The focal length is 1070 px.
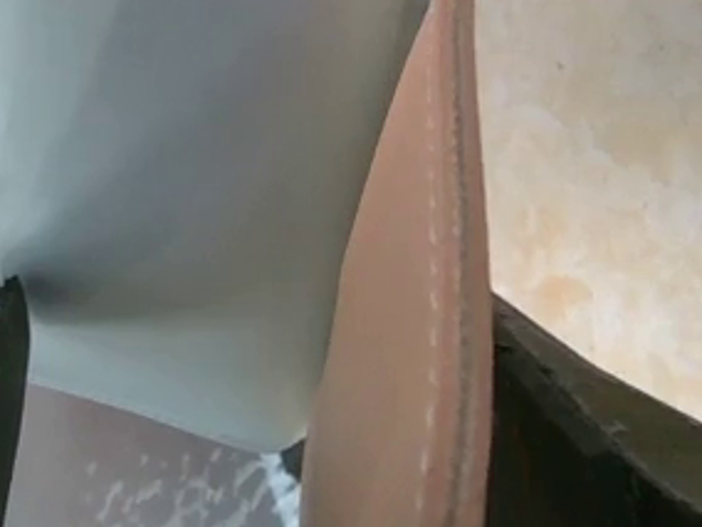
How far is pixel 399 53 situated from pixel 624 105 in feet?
0.75

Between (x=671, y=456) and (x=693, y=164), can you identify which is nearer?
(x=671, y=456)

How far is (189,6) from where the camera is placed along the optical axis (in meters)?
0.11

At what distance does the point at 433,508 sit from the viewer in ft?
0.26

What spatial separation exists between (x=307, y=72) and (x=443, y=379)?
4.4 cm

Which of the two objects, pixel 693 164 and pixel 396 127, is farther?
pixel 693 164

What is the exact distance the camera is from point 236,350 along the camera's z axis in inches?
5.97

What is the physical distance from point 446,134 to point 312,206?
0.04 meters

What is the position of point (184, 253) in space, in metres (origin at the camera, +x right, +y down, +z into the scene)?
(-0.022, -0.001, 0.137)

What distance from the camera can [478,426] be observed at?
83mm

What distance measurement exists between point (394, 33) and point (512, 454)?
0.150ft

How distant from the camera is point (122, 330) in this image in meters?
0.15

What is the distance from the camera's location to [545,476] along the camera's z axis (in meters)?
0.10

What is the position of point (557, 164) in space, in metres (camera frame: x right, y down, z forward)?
(0.065, -0.032, 0.348)

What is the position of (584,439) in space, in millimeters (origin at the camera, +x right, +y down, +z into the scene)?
(20, 15, 95)

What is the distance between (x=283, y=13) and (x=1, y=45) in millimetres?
33

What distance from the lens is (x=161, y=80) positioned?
0.382ft

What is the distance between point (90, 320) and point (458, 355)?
7.7 cm

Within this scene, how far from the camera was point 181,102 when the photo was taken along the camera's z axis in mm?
119

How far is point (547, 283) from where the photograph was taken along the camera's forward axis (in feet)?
1.14
